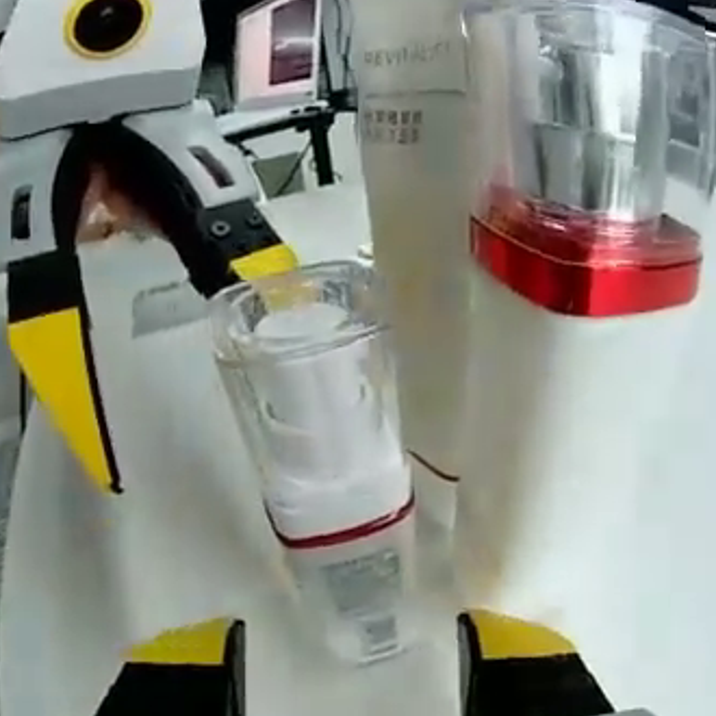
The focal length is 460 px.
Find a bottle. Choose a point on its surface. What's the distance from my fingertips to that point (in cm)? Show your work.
Where the fingertips would meet: pixel (389, 608), depth ≈ 12.8 cm
Bottle: pixel (302, 354), depth ≈ 6.3 cm
Forward = object depth − fingertip depth = 6.3 − 12.8 = -6.5 cm
Right of the fingertips ≈ -1.8 cm
Down from the fingertips ≈ -6.4 cm
Straight-line distance = √(forward² + right² + down²) = √((-6.5)² + (-1.8)² + (-6.4)²) = 9.3 cm
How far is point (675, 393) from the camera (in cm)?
21.6
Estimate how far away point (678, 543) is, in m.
0.150
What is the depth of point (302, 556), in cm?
8.7
